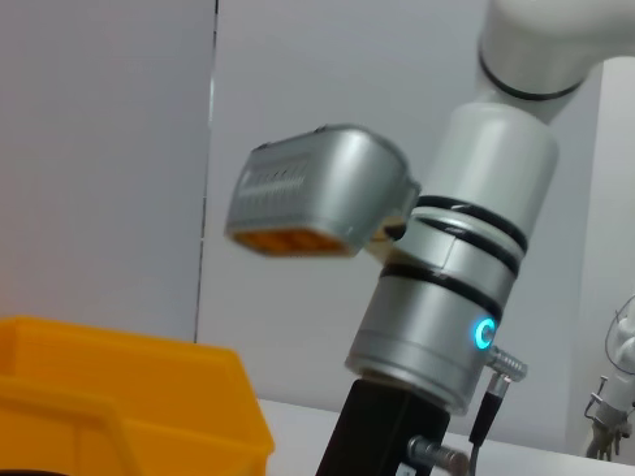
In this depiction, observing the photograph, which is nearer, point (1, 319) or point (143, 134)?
point (1, 319)

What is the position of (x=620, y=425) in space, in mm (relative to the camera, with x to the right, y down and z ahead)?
(737, 459, 1927)

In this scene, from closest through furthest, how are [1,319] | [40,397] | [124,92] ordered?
1. [40,397]
2. [1,319]
3. [124,92]

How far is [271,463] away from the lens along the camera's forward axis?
0.67 meters

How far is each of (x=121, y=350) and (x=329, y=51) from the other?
396 mm

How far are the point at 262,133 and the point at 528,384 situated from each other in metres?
0.38

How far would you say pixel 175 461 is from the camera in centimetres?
54.9

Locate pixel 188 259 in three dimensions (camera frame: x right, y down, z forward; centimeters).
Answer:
(-13.8, 2.3, 85.1)

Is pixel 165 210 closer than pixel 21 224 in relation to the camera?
No

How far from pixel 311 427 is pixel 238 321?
0.15 meters

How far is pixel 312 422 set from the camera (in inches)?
31.20

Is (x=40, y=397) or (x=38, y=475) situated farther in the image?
(x=40, y=397)

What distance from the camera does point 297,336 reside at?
0.85 m

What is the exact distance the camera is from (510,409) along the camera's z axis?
0.79m

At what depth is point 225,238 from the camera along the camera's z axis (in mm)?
868

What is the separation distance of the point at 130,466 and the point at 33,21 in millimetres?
348

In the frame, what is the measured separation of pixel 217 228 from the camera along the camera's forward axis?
0.87m

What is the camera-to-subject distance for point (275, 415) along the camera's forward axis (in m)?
0.81

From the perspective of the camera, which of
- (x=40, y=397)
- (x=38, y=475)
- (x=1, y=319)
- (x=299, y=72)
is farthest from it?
(x=299, y=72)

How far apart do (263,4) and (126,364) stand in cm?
43.2

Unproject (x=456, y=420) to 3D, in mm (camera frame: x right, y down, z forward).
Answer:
(140, 186, 801)

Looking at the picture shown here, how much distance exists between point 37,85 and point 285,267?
13.19 inches

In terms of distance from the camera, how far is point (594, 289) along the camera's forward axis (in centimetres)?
234.5
